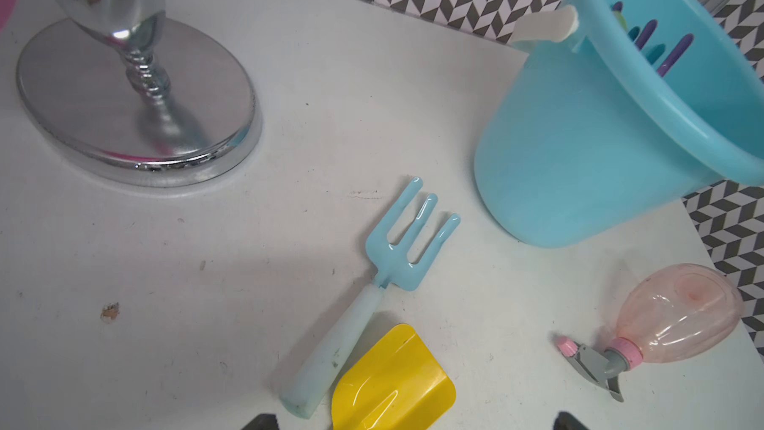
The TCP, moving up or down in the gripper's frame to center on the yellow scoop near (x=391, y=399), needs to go 4 inches down.
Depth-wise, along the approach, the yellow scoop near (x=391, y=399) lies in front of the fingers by 3 inches.
